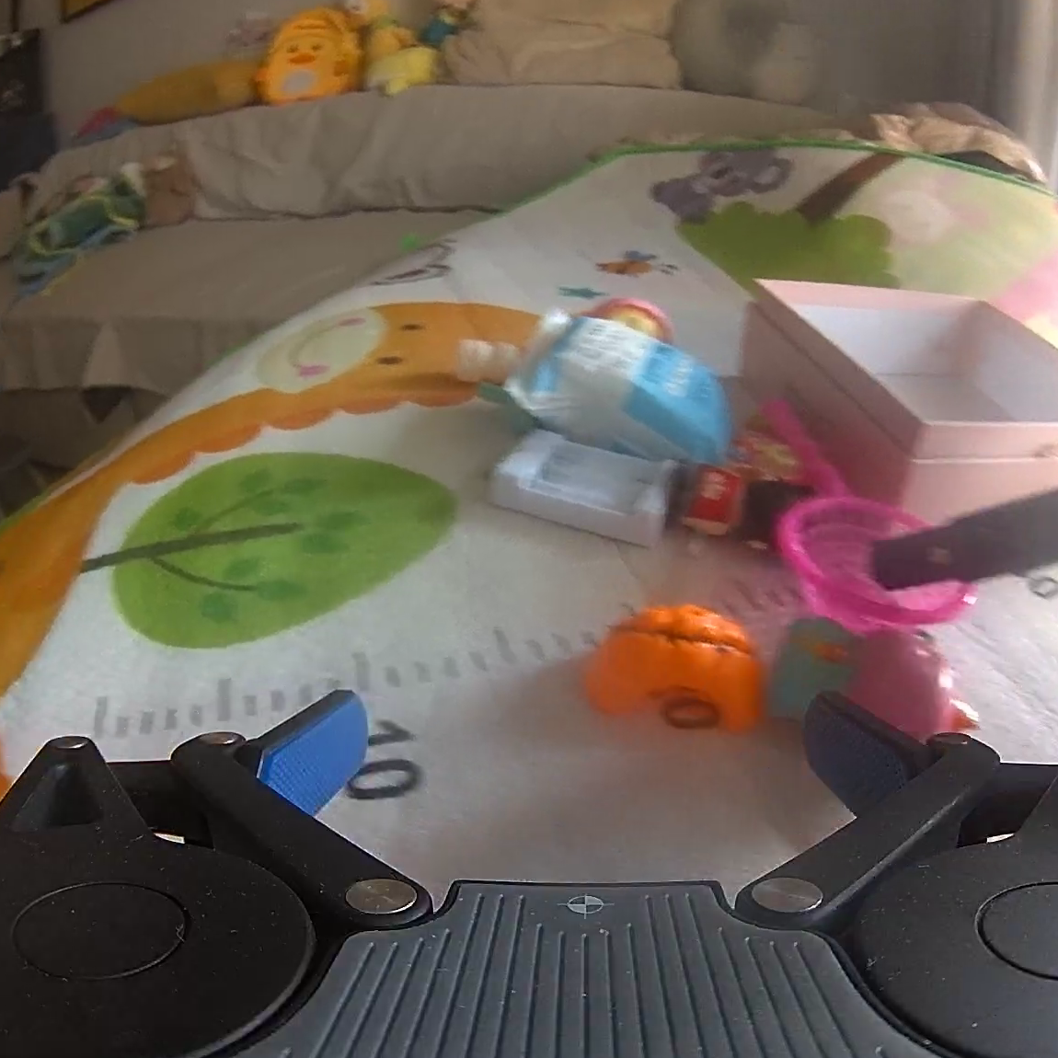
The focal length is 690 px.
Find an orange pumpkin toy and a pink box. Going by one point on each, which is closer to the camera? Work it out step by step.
Orange pumpkin toy: pixel (684, 659), depth ≈ 20.3 cm
Pink box: pixel (920, 363), depth ≈ 45.8 cm
Comparison: 20.3 < 45.8
Answer: orange pumpkin toy
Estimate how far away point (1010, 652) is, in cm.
24.2
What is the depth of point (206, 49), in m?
1.324
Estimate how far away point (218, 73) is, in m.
1.209
